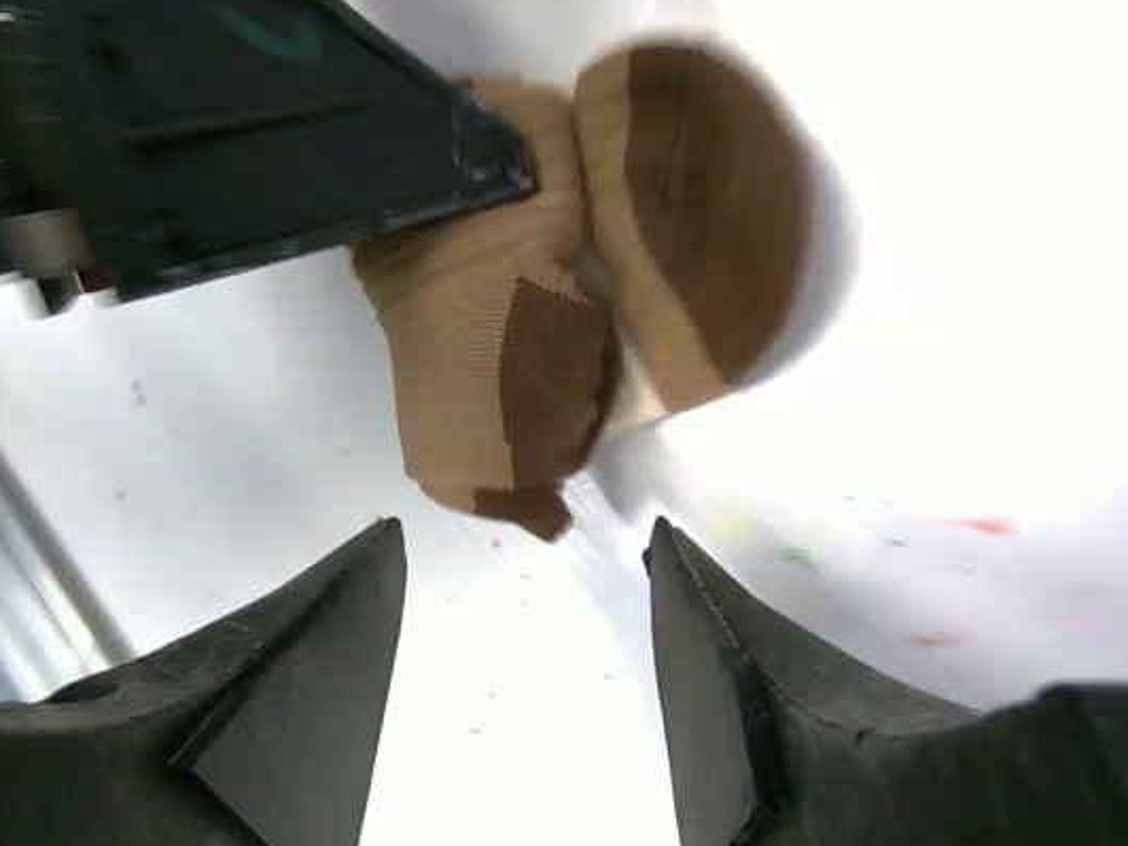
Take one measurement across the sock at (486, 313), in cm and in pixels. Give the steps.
True size: about 4.2 cm
Edge pixels: (386, 332), (584, 296)
Size in pixels = sqrt((584 - 386)^2 + (332 - 296)^2) = 201 px
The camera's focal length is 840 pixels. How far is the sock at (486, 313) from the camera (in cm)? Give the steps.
Distance = focal length * true size / size in pixels = 840 * 4.2 / 201 = 17.6 cm
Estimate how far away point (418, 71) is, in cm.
15.7
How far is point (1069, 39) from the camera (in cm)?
14.8
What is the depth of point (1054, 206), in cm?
15.2
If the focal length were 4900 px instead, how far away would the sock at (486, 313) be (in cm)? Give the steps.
Distance = focal length * true size / size in pixels = 4900 * 4.2 / 201 = 102.4 cm
